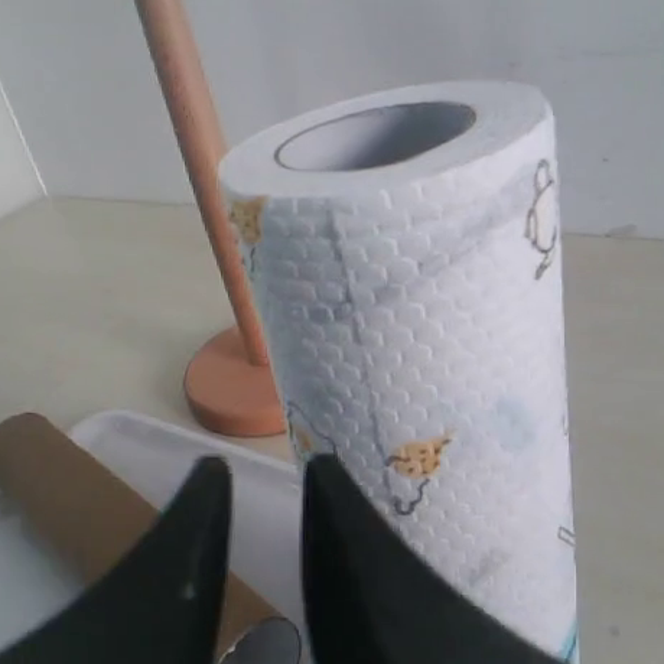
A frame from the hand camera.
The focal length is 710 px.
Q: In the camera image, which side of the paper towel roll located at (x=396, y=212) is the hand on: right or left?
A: Left
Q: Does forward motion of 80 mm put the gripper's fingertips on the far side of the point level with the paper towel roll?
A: Yes
